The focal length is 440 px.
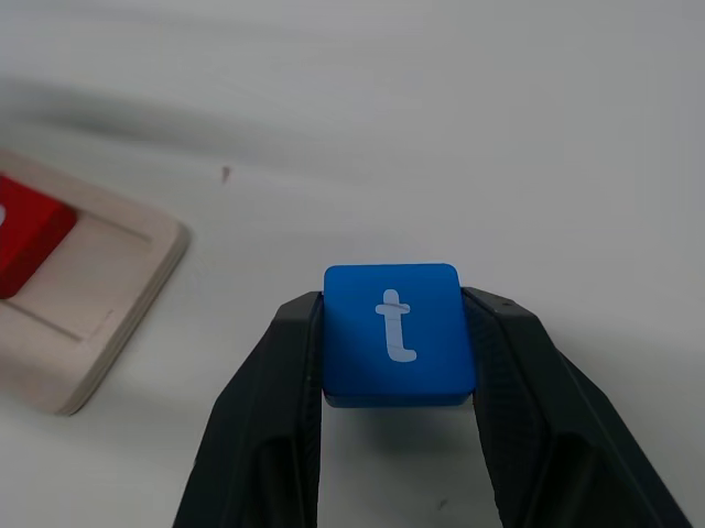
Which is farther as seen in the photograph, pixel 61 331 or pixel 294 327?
pixel 61 331

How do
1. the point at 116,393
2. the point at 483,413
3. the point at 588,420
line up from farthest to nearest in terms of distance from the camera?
the point at 116,393
the point at 483,413
the point at 588,420

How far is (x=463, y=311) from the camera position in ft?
0.305

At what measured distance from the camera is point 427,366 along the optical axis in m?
0.087

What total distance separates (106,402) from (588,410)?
0.114 meters

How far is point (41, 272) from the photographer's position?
131 millimetres

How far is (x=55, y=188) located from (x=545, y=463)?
160 mm

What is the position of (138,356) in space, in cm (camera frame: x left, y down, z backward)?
(5.8, 2.6, -12.0)

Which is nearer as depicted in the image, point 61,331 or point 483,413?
point 483,413

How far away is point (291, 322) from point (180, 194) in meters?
0.087

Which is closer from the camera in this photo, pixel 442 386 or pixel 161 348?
pixel 442 386

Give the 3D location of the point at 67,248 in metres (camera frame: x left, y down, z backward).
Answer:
(0.088, -0.005, -0.135)

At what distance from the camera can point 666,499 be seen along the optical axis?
5.4cm

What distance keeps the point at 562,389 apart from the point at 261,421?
0.143ft

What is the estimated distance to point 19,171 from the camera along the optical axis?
0.147 m

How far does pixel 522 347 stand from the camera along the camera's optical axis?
0.228 feet

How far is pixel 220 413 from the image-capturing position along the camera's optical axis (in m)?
0.063

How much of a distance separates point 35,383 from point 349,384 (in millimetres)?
91

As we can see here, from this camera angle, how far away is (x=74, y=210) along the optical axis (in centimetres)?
14.1

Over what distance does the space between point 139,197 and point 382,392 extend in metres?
0.109

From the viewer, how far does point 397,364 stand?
0.287 ft

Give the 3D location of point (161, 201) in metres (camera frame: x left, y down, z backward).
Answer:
(0.061, -0.021, -0.143)

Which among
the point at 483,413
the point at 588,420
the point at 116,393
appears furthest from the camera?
the point at 116,393
